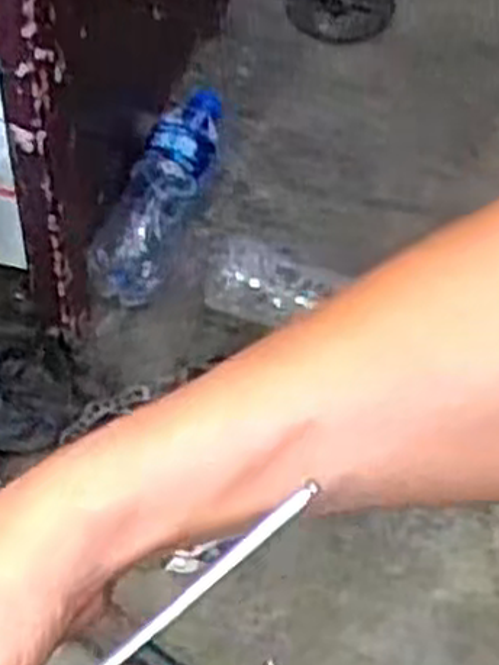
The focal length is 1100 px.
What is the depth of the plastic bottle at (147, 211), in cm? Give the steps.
Endpoints: (212, 88), (106, 301)
Real size ≈ 20.4 cm
Apparent size = √((212 − 106)² + (301 − 88)²) = 238 px
Depth = focal length × real size / apparent size = 1100 × 20.4 / 238 = 94.3 cm
